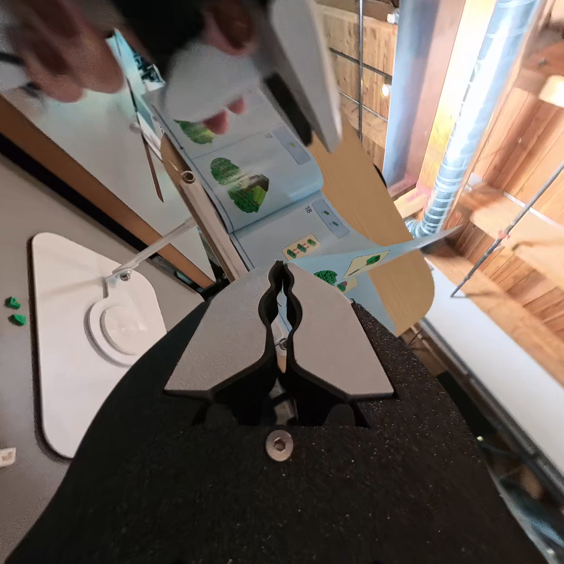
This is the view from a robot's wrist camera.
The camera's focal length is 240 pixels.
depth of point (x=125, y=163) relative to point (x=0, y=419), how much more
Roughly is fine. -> Roughly 29 centimetres.
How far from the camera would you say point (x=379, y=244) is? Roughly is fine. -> Roughly 30 centimetres.
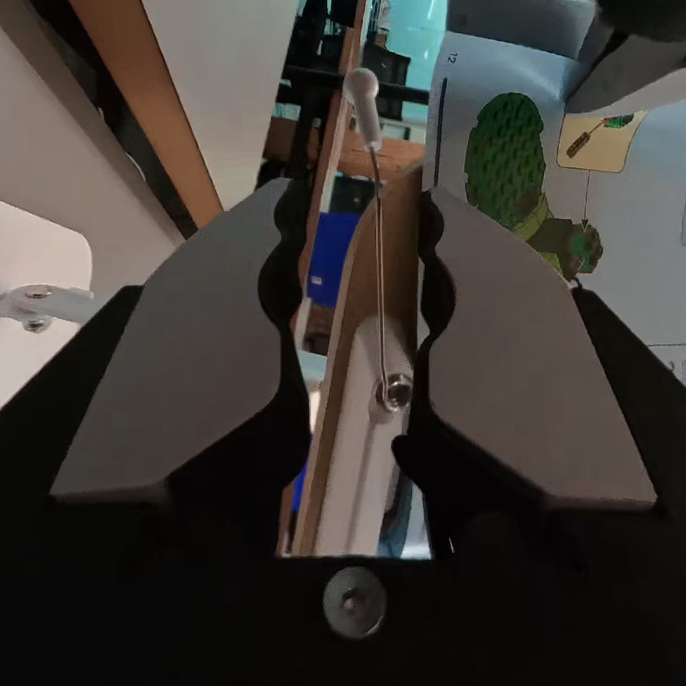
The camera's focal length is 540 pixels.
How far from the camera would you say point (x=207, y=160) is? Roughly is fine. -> Roughly 33 centimetres.
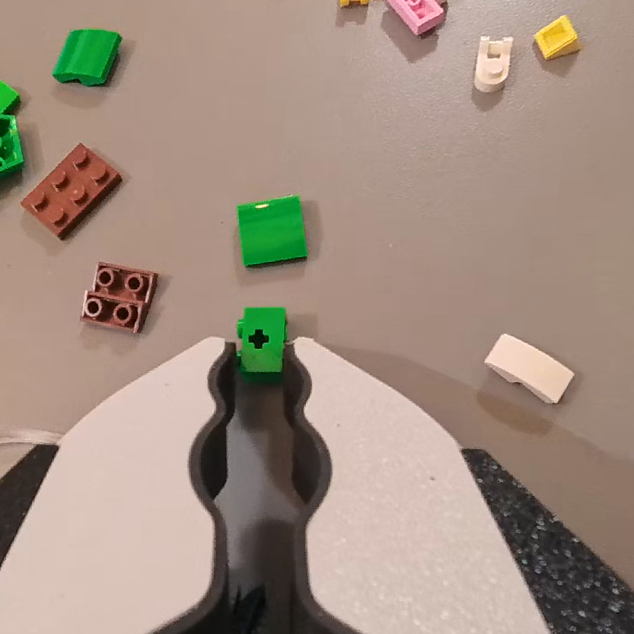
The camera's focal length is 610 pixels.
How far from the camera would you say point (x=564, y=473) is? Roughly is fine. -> Roughly 13 centimetres.
